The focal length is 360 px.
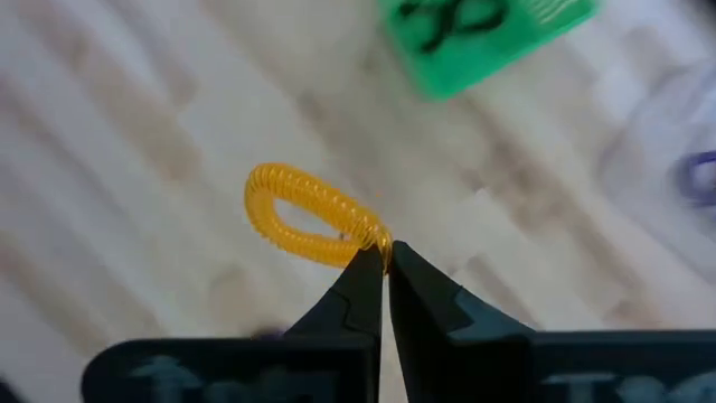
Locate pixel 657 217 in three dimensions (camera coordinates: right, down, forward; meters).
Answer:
(0.289, 0.017, 0.346)

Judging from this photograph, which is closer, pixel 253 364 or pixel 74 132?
pixel 253 364

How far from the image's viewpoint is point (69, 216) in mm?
329

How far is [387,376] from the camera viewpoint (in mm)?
343

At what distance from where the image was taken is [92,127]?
328mm

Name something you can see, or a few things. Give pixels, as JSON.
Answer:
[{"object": "orange spring keychain", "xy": [308, 216]}]

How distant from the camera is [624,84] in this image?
0.341 metres

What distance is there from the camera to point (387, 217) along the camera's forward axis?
1.110ft

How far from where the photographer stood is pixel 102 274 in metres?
0.332

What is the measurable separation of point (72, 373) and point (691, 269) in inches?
23.38

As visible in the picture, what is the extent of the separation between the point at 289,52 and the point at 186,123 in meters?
0.114

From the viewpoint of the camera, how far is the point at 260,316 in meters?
0.337

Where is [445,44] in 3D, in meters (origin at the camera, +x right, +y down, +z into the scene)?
(0.082, -0.143, 0.332)

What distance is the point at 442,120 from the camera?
337mm

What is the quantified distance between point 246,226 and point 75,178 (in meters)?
0.162

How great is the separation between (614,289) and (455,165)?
0.642 ft
